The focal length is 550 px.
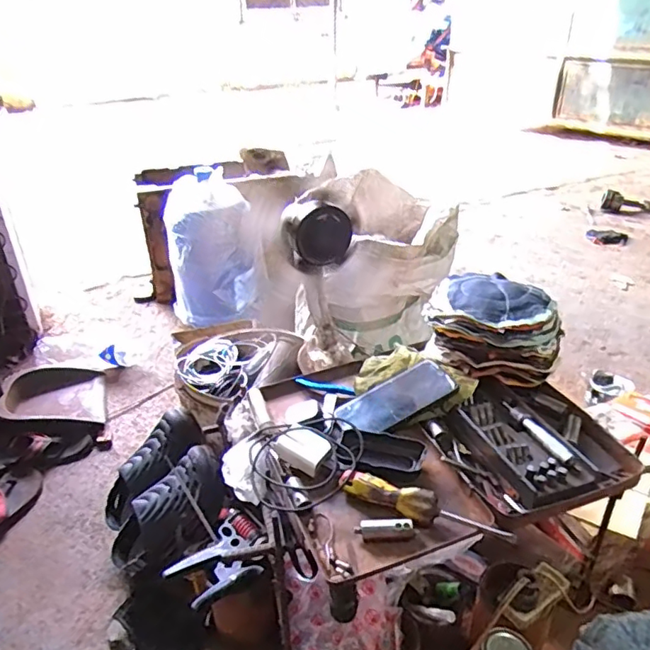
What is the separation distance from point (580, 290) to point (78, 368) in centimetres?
161.6

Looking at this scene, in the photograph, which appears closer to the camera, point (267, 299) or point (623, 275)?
point (267, 299)

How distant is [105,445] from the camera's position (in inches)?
49.91

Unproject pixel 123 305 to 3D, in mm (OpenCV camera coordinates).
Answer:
(-717, -68, 1952)

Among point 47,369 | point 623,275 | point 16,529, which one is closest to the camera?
point 16,529

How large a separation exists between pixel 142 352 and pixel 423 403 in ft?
3.45

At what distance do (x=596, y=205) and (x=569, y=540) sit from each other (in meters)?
2.03

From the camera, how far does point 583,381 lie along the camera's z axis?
1425mm

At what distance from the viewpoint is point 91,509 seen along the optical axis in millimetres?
1104

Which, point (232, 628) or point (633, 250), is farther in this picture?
point (633, 250)

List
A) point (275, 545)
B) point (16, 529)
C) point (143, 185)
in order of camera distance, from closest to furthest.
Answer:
point (275, 545) < point (16, 529) < point (143, 185)

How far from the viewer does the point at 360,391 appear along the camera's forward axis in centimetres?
81.2

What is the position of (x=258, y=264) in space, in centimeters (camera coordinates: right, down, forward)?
(-19.4, -17.4, 161.2)

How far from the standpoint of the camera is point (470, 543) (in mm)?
875

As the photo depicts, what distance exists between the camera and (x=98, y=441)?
49.79 inches

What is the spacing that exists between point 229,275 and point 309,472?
0.99m

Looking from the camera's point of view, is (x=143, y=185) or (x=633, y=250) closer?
(x=143, y=185)

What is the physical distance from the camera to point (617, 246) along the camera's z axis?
2210mm

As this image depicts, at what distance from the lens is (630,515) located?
0.84 m

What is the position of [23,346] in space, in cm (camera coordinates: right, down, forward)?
(-87.9, 6.4, 158.7)

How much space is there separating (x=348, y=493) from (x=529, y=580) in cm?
27.0

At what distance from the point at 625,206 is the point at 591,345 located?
48.63 inches

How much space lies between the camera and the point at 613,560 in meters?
0.95
